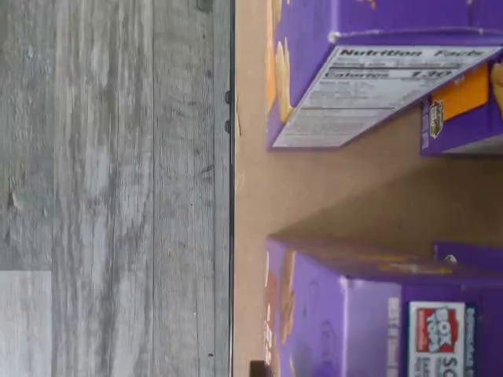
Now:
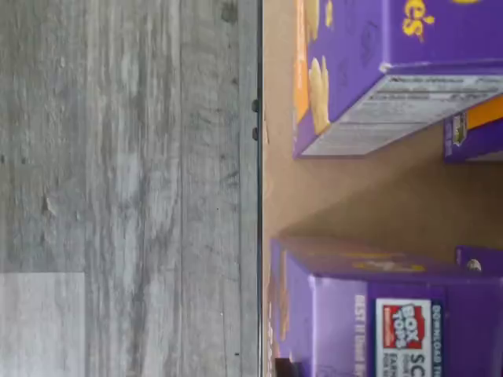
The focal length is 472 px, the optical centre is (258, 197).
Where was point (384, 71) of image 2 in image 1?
[333, 40]
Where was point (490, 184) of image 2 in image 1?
[468, 178]
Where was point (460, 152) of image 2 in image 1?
[437, 144]
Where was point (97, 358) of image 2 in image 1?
[65, 359]
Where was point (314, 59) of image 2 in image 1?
[279, 42]
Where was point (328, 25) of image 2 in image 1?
[289, 3]
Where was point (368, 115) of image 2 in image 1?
[329, 97]
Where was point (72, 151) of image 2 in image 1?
[39, 144]
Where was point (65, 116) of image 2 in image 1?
[32, 108]
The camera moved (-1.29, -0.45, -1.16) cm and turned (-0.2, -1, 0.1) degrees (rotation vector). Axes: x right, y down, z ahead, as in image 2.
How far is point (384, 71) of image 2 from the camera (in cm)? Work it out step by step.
In image 1: (333, 40)
Lens distortion: small
With the camera's turn undone = (333, 40) rotated by (0.2, 1, -0.1) degrees = (341, 38)
Disparity in x = 341 - 384 = -43 px
Pixels from centre = 341 - 258 = 83 px
Depth = (focal length * move right - pixels from centre * move ahead) / disparity = (472 * (-1.29) - 83 * (-1.16)) / (-43) = (-608.88 - (-96.28)) / (-43) = -512.6 / (-43) = 11.9 cm
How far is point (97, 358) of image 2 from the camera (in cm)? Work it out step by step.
In image 1: (65, 359)
Lens distortion: small
With the camera's turn undone = (65, 359) rotated by (0.2, 1, -0.1) degrees = (75, 356)
Disparity in x = 75 - 97 = -22 px
Pixels from centre = 75 - 258 = -183 px
Depth = (focal length * move right - pixels from centre * move ahead) / disparity = (472 * (-1.29) - (-183) * (-1.16)) / (-22) = (-608.88 - 212.28) / (-22) = -821.16 / (-22) = 37.3 cm
